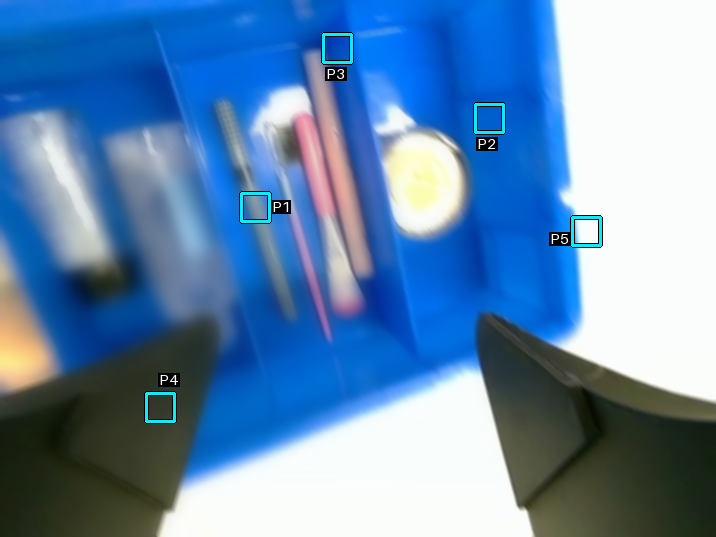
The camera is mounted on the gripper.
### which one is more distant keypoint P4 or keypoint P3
Keypoint P3

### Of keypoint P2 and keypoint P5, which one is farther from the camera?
Keypoint P5

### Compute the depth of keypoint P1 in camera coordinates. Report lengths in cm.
24.6 centimetres

